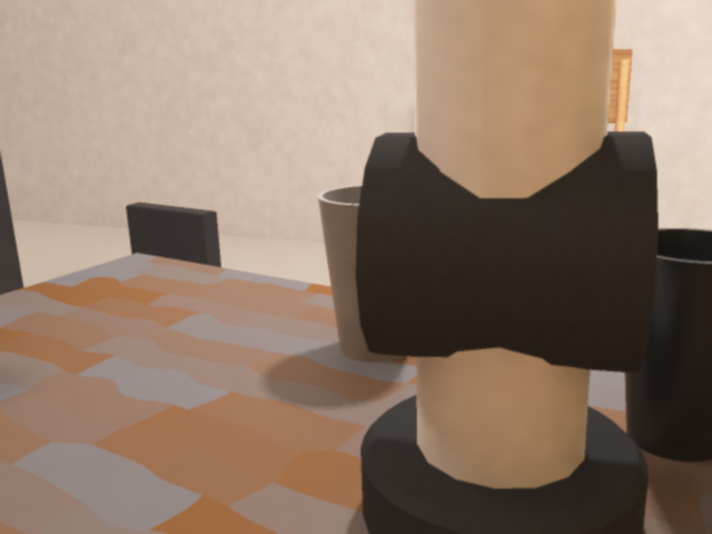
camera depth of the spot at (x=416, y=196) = 9.9 inches.
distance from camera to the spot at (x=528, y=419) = 10.6 inches.
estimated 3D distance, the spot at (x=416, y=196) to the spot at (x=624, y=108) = 83.1 inches.
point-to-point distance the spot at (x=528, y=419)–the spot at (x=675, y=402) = 4.6 inches.
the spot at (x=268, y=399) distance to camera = 16.9 inches.
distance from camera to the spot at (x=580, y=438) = 11.3 inches.
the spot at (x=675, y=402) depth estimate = 13.5 inches.
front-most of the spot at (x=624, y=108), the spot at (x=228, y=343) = The spot at (x=228, y=343).
